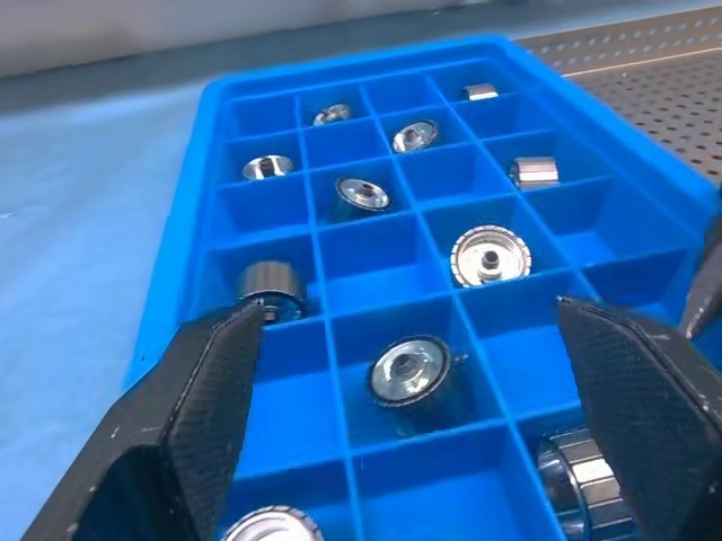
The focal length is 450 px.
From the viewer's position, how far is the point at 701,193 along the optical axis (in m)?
0.180

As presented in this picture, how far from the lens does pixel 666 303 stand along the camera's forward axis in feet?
0.651

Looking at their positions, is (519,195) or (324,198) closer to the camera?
(519,195)

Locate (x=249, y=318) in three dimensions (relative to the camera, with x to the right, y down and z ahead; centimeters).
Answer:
(-2.4, 1.0, 9.5)

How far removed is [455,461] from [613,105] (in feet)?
1.140

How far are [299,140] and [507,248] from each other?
0.533ft

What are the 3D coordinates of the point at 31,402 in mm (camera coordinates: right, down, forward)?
(-163, 64, 214)

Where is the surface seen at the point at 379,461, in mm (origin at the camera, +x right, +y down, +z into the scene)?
(5, 62, 145)

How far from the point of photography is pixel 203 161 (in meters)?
0.252

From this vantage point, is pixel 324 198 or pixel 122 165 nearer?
pixel 324 198

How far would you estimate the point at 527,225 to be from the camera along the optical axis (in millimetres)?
217

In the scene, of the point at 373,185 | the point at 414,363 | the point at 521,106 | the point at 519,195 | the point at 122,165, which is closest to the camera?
the point at 414,363

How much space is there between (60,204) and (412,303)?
1.029 ft

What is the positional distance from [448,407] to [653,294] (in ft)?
0.365

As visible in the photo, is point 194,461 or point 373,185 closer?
point 194,461

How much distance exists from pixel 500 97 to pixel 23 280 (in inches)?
13.41

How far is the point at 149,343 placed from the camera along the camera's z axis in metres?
0.161

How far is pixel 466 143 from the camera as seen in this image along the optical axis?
0.263 m

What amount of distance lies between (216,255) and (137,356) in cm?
6.8

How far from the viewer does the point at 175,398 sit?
0.064 meters

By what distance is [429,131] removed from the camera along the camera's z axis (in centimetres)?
29.8

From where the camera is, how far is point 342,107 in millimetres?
334

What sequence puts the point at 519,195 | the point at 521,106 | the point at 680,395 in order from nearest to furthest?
the point at 680,395, the point at 519,195, the point at 521,106
